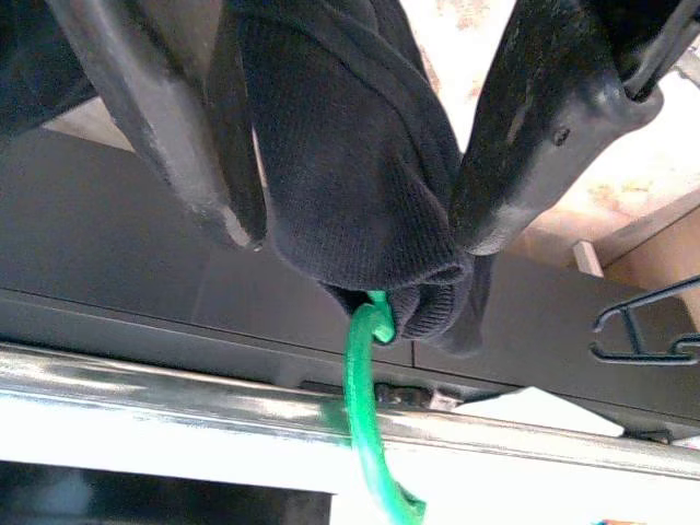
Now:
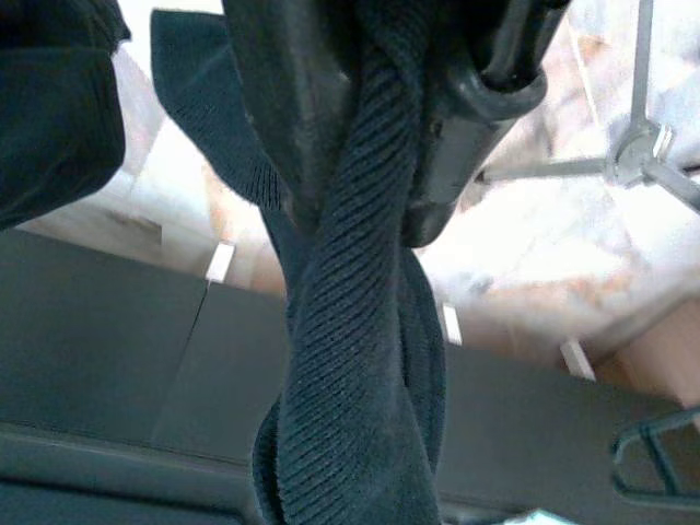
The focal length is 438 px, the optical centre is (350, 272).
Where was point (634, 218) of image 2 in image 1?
[663, 114]
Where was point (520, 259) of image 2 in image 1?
hidden
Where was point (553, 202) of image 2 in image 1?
hidden
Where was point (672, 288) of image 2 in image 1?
[693, 188]
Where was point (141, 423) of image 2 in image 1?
[185, 306]
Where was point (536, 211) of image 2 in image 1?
hidden
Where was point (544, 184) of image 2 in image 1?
hidden
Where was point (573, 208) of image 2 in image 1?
hidden
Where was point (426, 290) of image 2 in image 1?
on the gripper
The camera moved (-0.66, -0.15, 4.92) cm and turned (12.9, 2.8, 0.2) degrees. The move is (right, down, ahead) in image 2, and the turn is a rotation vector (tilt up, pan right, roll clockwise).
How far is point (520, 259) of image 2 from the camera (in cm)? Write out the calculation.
In image 1: hidden, so can't triangulate
Depth by eye ≈ 103.3 cm
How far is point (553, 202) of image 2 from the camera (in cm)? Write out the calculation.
In image 1: hidden, so can't triangulate
Depth by eye ≈ 92.9 cm
